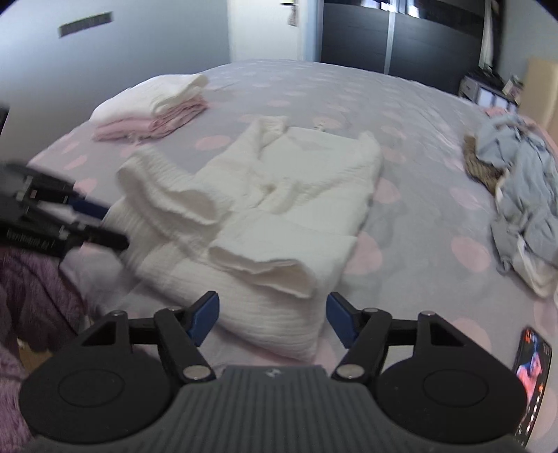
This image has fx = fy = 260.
Q1. Is the point at 221,216 nearer than 20 centimetres to the camera or not? Answer yes or no.
A1. no

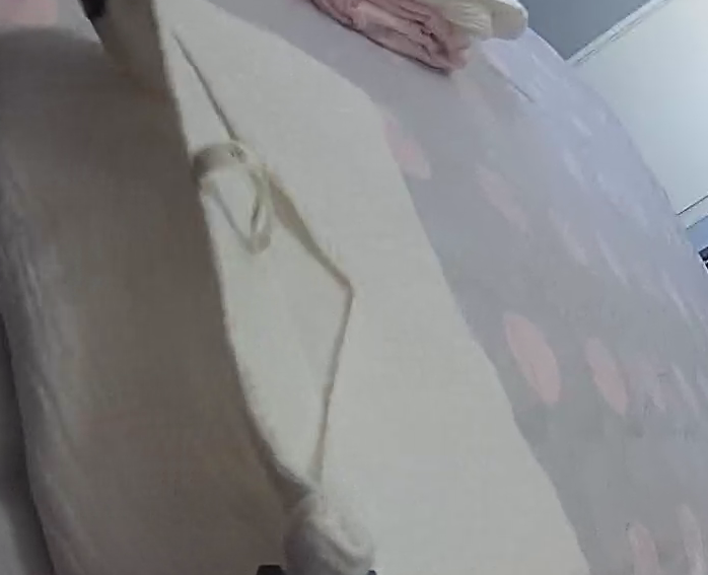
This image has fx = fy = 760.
Q2. Is the point at 677,70 nearer than 200 centimetres to the camera or not? Answer yes or no.
A2. no

